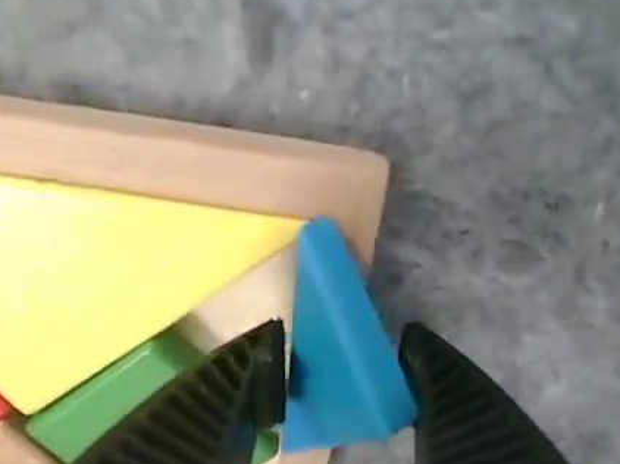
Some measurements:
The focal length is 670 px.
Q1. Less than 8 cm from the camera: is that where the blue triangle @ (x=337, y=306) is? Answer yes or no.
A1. no

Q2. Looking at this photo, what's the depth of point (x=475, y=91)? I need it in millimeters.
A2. 111

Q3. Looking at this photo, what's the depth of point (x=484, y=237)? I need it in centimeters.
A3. 12.3

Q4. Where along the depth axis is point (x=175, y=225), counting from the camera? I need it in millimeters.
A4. 114

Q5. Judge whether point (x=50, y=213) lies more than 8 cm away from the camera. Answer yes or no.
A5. yes

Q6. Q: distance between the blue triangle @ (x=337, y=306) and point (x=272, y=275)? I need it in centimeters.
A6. 2.1

